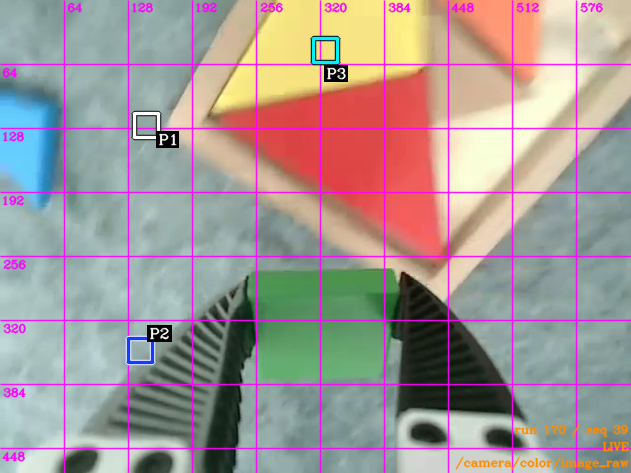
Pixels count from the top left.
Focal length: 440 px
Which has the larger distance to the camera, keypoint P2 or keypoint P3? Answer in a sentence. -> Keypoint P2, it's more distant.
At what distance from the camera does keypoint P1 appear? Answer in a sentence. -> It's 15.8 cm away.
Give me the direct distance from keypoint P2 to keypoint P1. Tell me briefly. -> approx 9.5 cm
